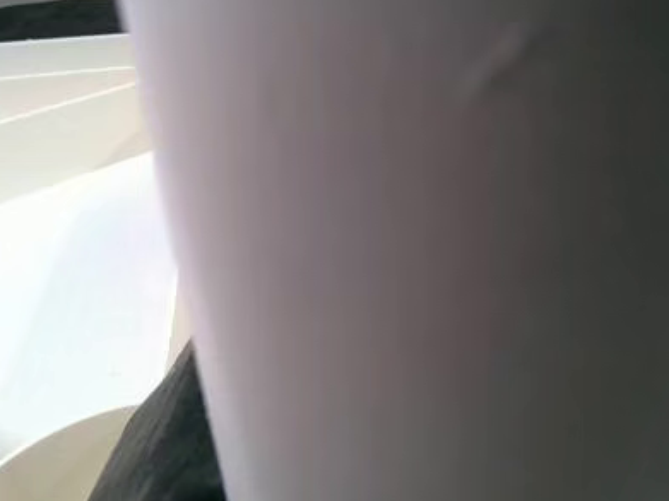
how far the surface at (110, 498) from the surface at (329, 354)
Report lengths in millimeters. Best guess: 27 mm.
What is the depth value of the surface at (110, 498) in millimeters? The camera is 69 mm from the surface at (110, 498).
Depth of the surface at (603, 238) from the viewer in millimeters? Estimated at 52 mm.
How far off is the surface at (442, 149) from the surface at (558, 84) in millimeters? approx 10 mm
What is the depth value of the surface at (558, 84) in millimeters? Maybe 48 mm.
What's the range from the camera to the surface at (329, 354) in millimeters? The surface at (329, 354) sits about 62 mm away.
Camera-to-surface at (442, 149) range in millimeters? Its depth is about 52 mm.
